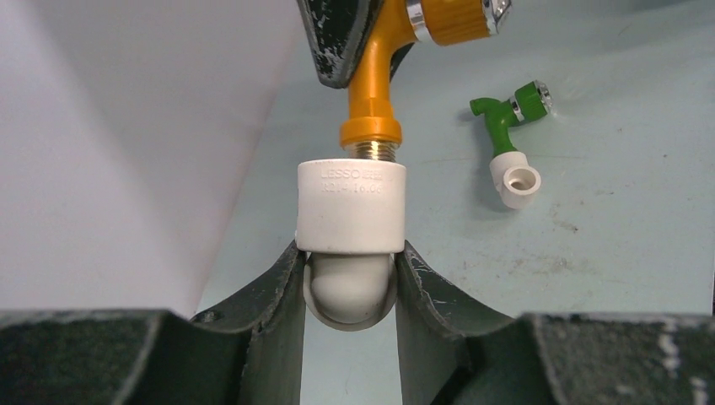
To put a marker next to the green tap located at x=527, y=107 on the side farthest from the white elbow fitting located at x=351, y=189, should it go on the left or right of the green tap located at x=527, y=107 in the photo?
right
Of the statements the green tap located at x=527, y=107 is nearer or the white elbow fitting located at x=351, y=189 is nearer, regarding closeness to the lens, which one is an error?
the green tap is nearer
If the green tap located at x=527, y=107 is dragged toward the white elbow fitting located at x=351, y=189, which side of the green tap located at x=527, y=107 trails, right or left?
right
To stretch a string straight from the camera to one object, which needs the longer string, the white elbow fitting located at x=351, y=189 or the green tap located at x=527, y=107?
the green tap
